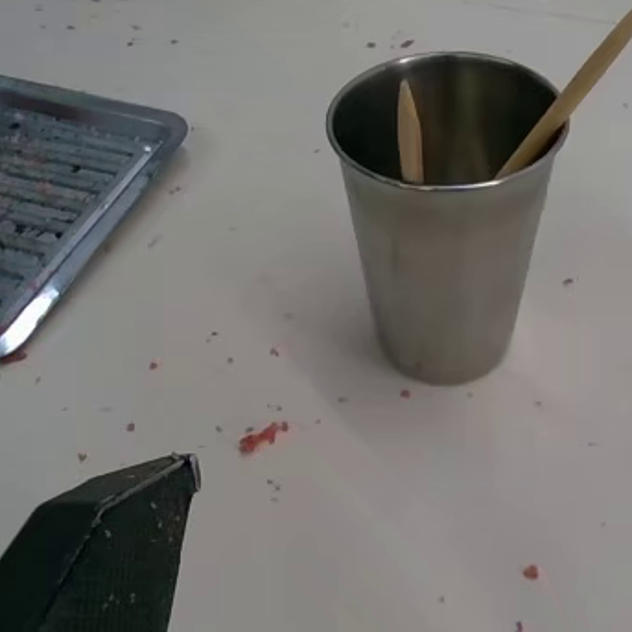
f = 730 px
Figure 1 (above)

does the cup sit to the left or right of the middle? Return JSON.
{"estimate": "right"}
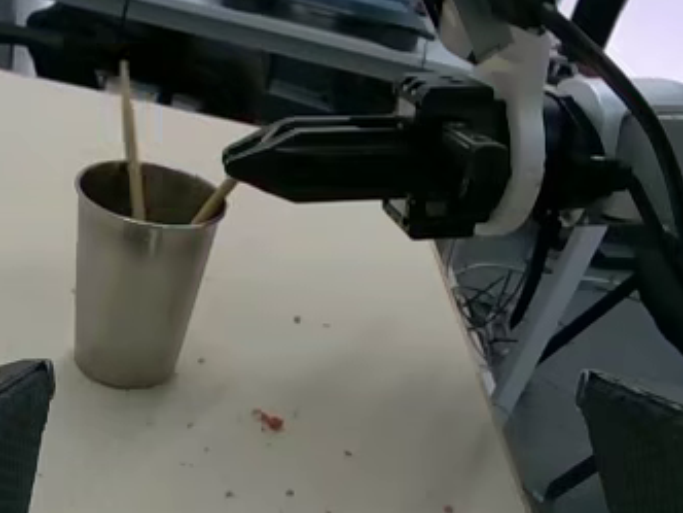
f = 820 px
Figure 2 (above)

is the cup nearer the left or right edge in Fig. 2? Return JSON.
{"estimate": "left"}
